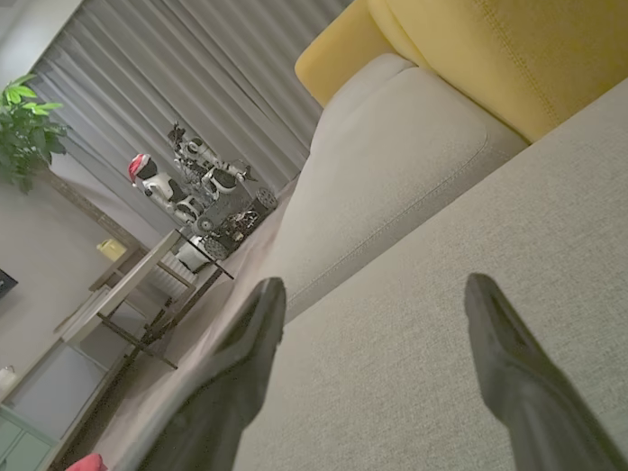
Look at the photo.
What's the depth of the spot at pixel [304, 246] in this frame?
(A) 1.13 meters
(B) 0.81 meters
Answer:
B
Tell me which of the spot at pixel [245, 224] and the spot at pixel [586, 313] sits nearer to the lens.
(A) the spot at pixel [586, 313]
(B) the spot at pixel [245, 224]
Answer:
A
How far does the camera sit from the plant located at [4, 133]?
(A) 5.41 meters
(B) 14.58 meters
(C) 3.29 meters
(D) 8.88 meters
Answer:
C
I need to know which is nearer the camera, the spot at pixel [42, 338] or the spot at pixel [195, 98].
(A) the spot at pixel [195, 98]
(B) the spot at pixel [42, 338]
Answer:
B
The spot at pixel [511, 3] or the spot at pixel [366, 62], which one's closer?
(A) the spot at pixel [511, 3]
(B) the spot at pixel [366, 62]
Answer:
A
